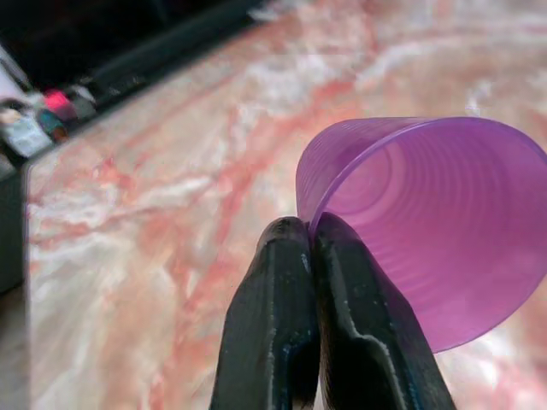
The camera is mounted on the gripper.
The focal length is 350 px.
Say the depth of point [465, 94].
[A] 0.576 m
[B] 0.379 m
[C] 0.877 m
B
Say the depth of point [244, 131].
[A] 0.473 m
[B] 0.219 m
A
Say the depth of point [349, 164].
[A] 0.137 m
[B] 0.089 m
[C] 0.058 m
B
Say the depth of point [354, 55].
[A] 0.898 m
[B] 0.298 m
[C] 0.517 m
C
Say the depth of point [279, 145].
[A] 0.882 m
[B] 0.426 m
B
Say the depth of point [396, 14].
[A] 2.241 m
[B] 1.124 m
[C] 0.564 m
C
